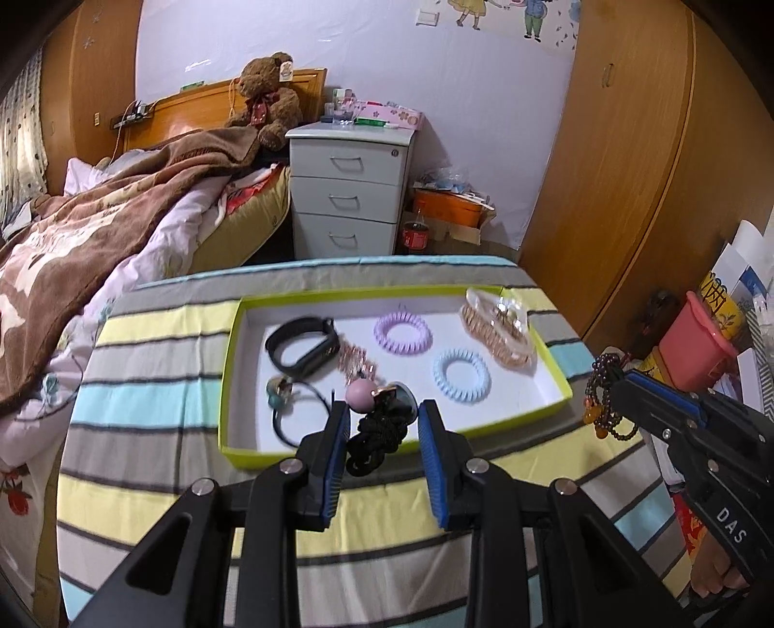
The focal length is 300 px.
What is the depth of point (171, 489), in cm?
15.5
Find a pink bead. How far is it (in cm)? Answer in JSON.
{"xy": [358, 395], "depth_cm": 12.4}
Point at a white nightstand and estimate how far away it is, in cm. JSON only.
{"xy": [348, 173], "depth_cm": 86.4}
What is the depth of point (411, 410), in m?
0.123
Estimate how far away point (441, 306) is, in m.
0.314
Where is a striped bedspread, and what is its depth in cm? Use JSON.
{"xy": [143, 430], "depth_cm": 18.0}
